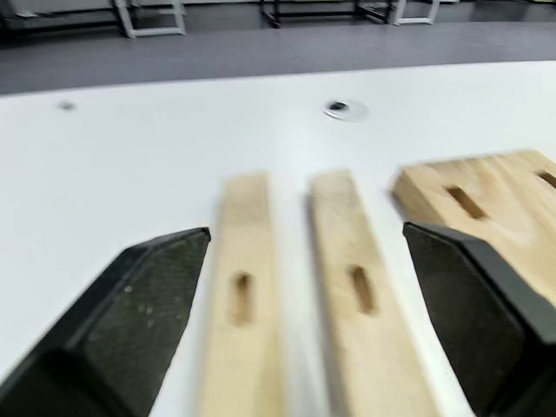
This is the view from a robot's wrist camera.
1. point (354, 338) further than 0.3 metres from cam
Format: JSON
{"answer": false}
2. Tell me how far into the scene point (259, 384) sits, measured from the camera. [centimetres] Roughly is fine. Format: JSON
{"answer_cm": 12}
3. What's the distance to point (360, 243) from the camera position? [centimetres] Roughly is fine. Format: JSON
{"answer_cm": 18}
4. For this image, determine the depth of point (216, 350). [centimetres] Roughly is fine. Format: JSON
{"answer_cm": 13}
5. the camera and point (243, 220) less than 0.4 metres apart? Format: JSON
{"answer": true}
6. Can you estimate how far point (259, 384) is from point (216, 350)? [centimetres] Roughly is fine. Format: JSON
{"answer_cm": 3}
